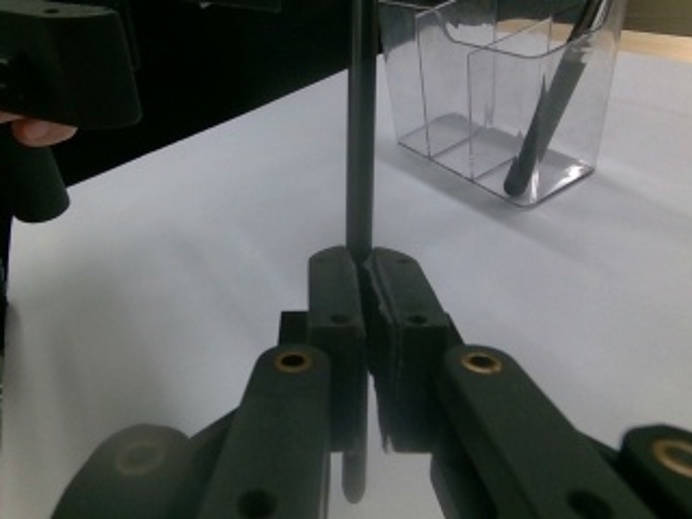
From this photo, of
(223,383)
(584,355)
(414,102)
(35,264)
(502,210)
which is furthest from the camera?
(35,264)

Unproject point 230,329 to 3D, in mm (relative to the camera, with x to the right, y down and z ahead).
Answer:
(-60, 37, 241)

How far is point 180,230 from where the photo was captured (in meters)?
0.323

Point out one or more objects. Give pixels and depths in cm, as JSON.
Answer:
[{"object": "holder", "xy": [466, 91], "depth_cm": 25.8}, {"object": "handle", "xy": [360, 163], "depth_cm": 8.6}]

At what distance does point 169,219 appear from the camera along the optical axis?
33.6 cm

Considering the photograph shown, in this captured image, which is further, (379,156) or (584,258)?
(379,156)

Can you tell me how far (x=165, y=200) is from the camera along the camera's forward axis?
0.360 meters

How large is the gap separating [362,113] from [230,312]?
0.187m

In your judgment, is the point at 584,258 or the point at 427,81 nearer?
the point at 584,258

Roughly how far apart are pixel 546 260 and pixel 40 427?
0.849 ft

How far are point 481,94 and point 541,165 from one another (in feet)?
0.166

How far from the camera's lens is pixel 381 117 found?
39.0cm

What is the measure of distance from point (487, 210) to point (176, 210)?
220 millimetres

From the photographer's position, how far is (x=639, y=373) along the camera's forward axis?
18.4 cm

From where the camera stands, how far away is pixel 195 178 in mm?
376

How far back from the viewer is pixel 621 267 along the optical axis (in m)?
0.224

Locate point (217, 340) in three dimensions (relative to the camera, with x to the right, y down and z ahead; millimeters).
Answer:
(-66, 42, 238)

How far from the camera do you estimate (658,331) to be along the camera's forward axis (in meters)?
0.196
